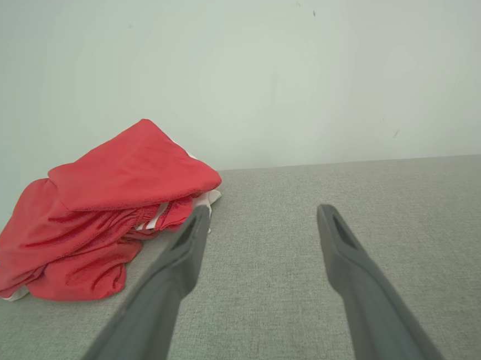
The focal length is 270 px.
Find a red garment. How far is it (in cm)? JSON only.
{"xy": [68, 242], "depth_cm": 23.9}
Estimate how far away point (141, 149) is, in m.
0.32
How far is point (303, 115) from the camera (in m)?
0.60
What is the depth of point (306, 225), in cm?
30.7
